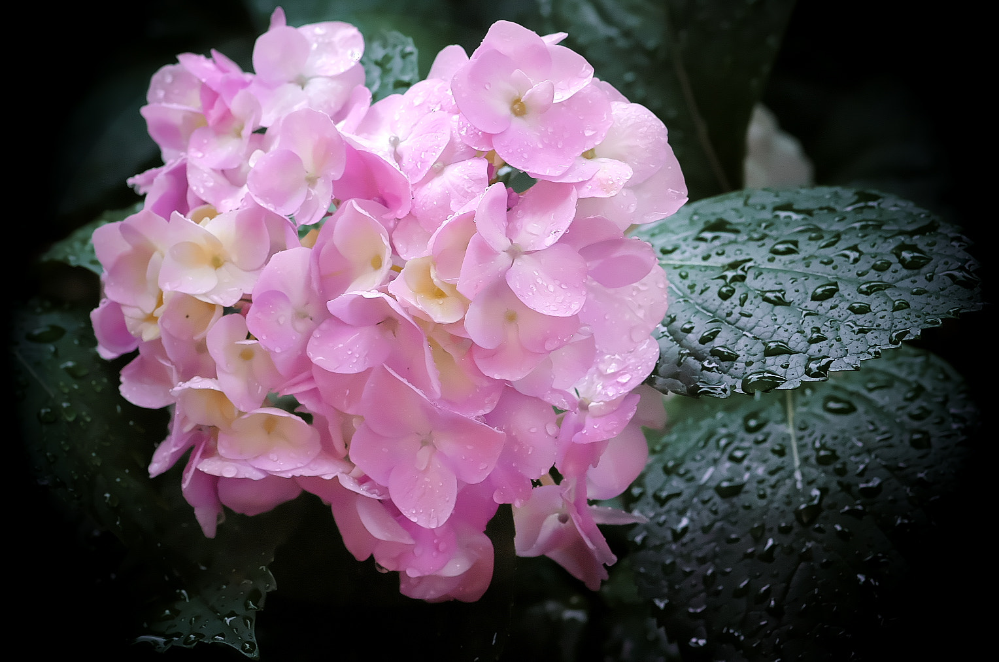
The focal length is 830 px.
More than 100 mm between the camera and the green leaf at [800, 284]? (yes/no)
yes
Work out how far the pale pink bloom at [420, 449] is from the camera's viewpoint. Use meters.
Estimated at 0.207 m.
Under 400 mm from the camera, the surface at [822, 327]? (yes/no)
yes
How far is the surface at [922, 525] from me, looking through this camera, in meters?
About 0.278 m from the camera.
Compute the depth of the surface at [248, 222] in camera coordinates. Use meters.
Roughly 0.213 m from the viewpoint.
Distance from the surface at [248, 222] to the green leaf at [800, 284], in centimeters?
It's about 15.7 cm.
